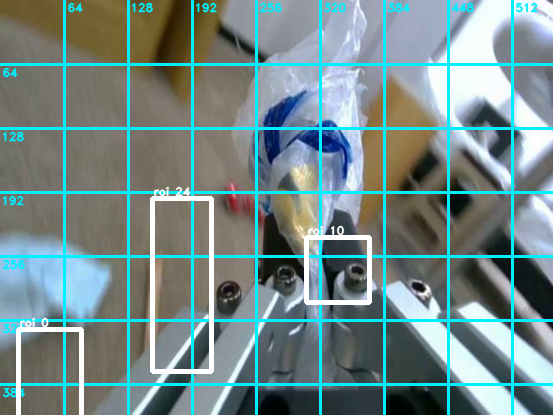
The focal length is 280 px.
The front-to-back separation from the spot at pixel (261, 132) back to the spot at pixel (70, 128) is three hundred fifty-one millimetres.
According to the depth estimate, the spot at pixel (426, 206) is one thousand seven hundred sixty-one millimetres from the camera.
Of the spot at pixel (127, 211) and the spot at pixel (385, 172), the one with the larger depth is the spot at pixel (385, 172).
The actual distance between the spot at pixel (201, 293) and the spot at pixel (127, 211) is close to one hundred fifty-eight millimetres.
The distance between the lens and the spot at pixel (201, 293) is four hundred sixty-three millimetres.
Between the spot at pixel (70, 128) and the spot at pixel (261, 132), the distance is five hundred one millimetres.
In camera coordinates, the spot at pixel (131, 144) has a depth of five hundred fifty-six millimetres.
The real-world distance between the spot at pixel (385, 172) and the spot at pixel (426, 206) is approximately eight hundred eleven millimetres.
